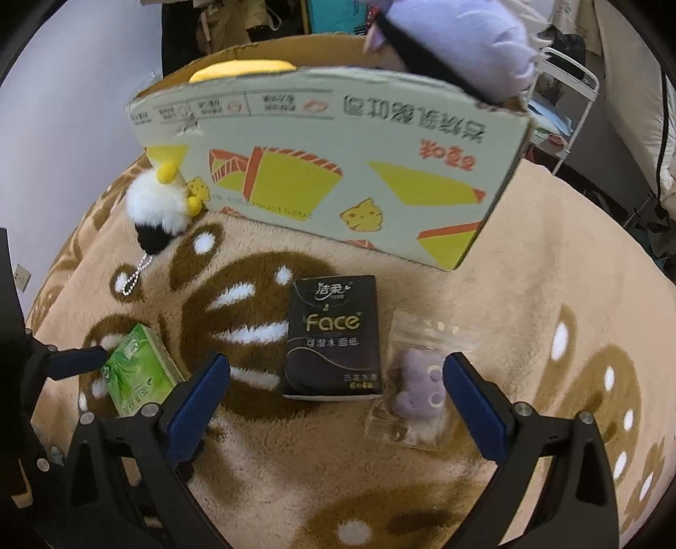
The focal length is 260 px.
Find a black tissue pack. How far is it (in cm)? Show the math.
Location: (332, 343)
Edges: (287, 340), (378, 336)
Apparent span = √((378 − 287)² + (340 − 336)²) = 91 px
Actual span ≈ 4.4 cm
Depth = focal length × actual span / apparent span = 260 × 4.4 / 91 = 12.6 cm
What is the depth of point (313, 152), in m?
0.112
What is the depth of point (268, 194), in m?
0.150
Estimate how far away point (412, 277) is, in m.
0.160
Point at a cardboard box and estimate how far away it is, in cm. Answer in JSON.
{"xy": [393, 162], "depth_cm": 10.5}
